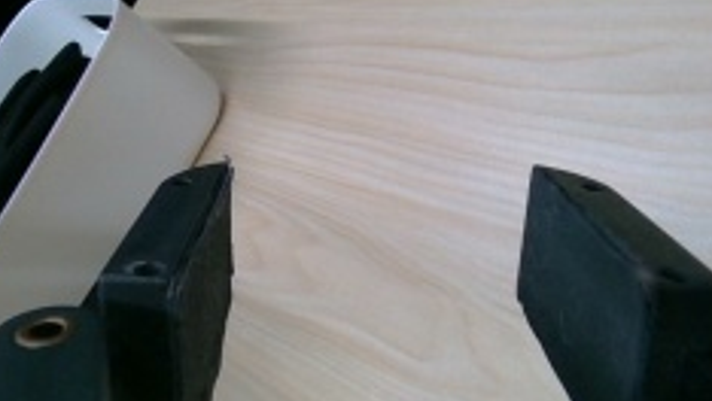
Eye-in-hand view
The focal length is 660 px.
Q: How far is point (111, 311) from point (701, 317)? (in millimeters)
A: My estimate is 61 millimeters.
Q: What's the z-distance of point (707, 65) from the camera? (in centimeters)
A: Depth: 24.0 centimeters.
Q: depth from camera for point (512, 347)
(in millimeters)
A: It's roughly 239 millimeters from the lens.
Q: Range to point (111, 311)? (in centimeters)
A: 6.9 centimeters, roughly.
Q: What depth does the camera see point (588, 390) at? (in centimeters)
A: It's about 8.5 centimeters away.
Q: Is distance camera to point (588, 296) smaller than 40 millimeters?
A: Nope.
